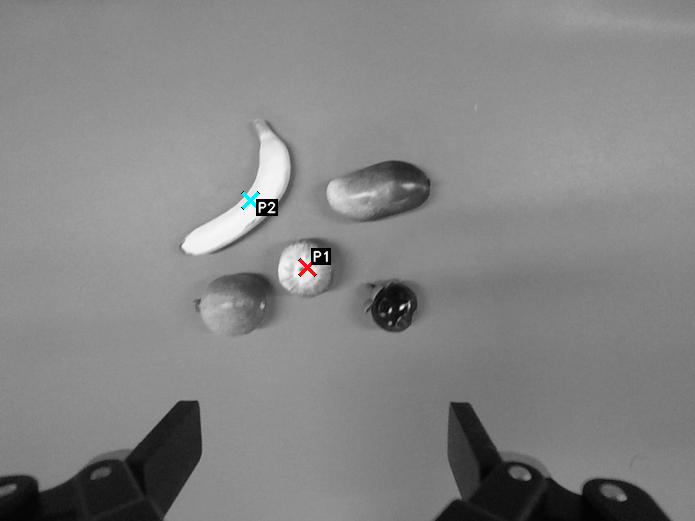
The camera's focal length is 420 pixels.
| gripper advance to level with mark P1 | 33.0cm |
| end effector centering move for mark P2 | 11.2cm to the left and 11.0cm up |
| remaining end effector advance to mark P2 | 35.5cm |
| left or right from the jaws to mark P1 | left |
